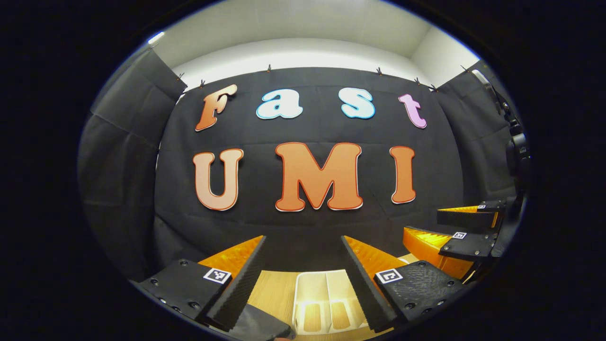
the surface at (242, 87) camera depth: 27 in
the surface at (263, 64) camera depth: 28 in
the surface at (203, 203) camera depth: 25 in
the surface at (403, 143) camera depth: 24 in
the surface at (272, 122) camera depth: 26 in
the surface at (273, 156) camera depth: 25 in
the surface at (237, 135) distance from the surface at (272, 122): 7 in
